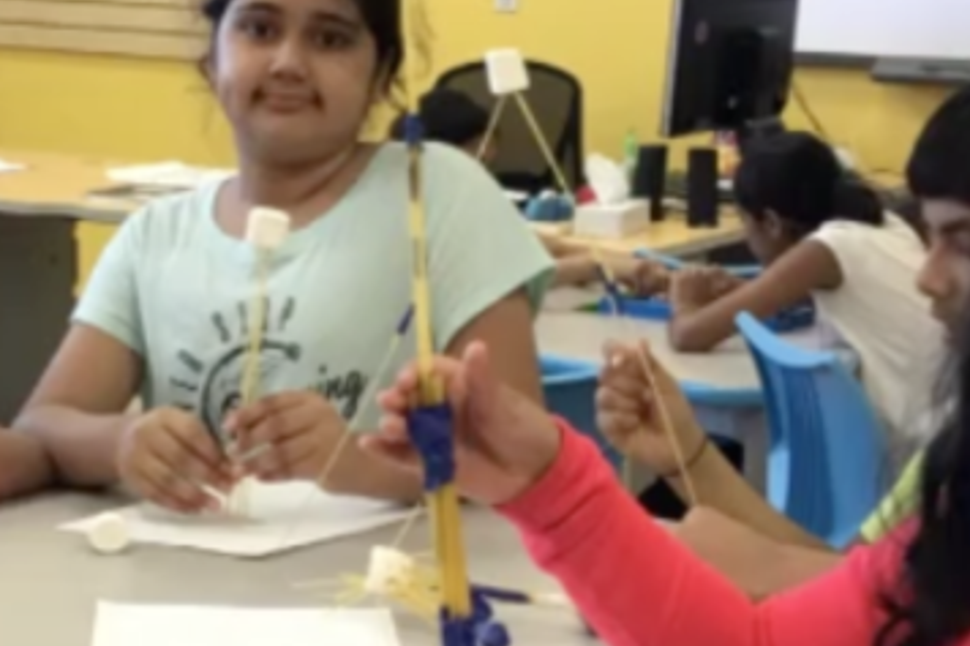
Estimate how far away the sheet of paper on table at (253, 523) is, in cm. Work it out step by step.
Opposite edges: (65, 523), (396, 521)
True size: about 28.3 cm
Apparent size = sqrt((396 - 65)^2 + (523 - 521)^2) = 331 px
Focal length: about 2440 px
Depth = focal length * true size / apparent size = 2440 * 28.3 / 331 = 208.6 cm
